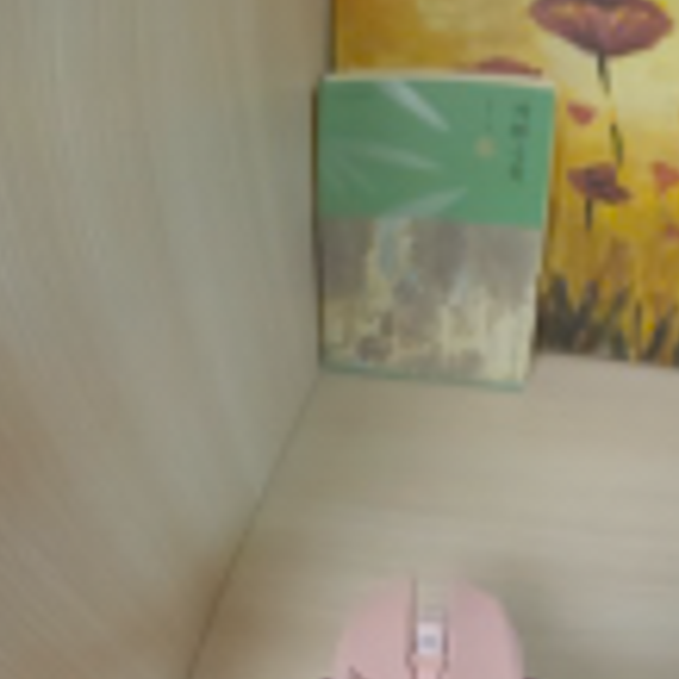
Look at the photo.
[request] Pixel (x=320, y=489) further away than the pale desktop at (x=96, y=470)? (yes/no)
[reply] yes
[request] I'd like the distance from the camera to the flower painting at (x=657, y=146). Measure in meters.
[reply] It's roughly 0.349m from the lens.
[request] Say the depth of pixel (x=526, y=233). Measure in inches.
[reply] Roughly 14.6in.
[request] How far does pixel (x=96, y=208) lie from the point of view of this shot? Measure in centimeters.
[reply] I'd say 19.2cm.
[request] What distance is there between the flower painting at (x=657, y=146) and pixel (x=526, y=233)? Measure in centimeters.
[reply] It comes to 13.3cm.
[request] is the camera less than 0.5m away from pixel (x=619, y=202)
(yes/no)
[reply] yes
